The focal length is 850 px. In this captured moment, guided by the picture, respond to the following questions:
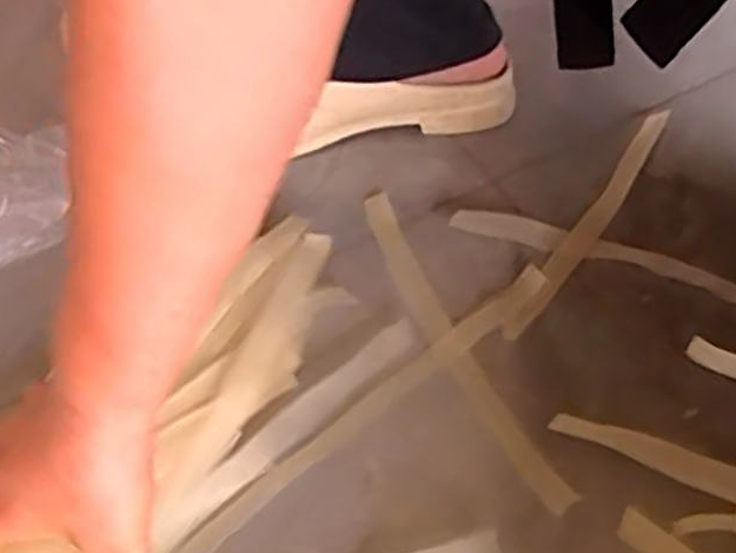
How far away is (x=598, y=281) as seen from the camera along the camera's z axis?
539mm

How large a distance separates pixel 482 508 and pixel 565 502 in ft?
0.15

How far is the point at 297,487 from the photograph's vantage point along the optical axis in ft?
1.55

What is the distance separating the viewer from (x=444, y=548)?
0.44 metres

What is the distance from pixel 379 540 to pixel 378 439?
0.191 ft

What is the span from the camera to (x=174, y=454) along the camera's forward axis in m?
0.46

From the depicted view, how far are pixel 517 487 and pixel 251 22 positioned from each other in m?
0.29

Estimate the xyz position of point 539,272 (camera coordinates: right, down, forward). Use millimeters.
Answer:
(114, -2, 539)

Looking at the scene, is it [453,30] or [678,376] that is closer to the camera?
[678,376]

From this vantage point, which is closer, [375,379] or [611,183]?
[375,379]

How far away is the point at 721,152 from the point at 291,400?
36.8 cm

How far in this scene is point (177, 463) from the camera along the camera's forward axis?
1.521ft

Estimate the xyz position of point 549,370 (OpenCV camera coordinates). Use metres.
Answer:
(0.112, 0.057, 0.501)

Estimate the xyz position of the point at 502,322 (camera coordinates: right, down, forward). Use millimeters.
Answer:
(86, 29, 521)

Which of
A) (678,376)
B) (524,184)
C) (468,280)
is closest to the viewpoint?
(678,376)

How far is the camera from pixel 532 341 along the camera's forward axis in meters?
0.51

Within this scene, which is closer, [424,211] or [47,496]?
[47,496]

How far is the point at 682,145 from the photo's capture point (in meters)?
0.61

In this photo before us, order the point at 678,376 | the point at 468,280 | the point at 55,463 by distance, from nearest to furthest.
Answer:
the point at 55,463 < the point at 678,376 < the point at 468,280

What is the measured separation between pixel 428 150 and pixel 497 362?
0.627 feet

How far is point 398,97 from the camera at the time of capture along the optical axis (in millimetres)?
605

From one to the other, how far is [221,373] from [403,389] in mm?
104

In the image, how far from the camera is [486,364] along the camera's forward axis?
50.9cm
